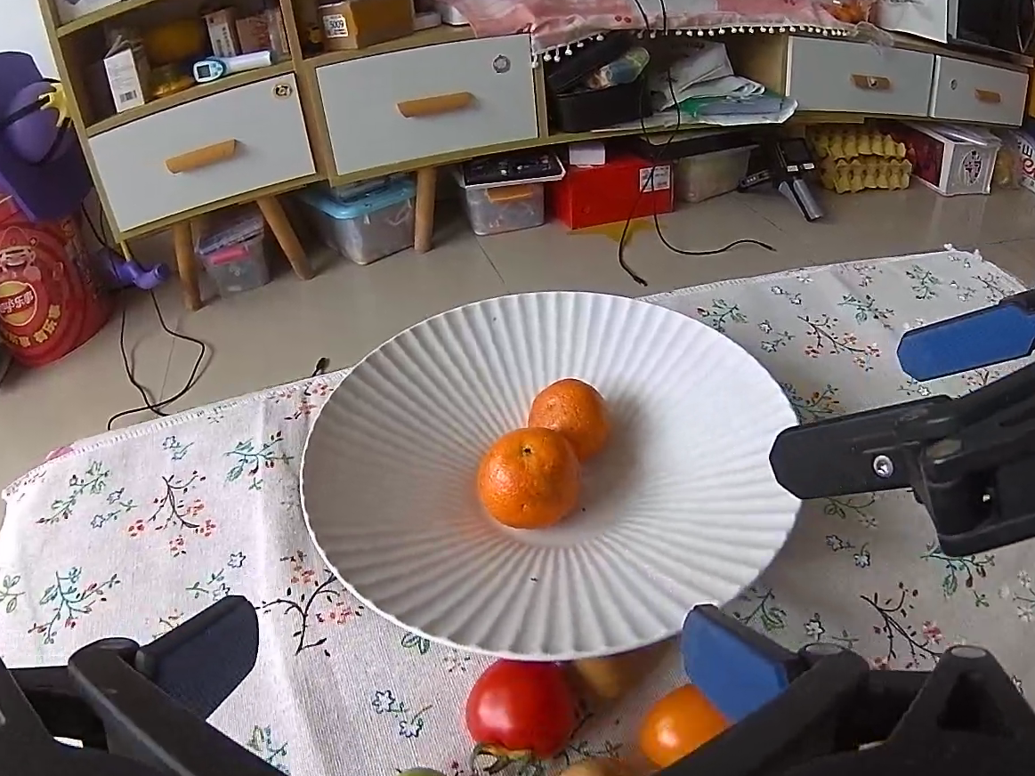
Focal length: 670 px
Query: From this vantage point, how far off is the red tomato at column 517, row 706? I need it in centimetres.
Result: 20.3 cm
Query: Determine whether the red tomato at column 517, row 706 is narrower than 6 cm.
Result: yes
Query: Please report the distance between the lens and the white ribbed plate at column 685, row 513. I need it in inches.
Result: 10.3 in
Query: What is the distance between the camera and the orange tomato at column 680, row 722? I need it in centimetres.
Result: 19.4 cm
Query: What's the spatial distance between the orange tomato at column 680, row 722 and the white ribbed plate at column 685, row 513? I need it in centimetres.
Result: 9.4 cm
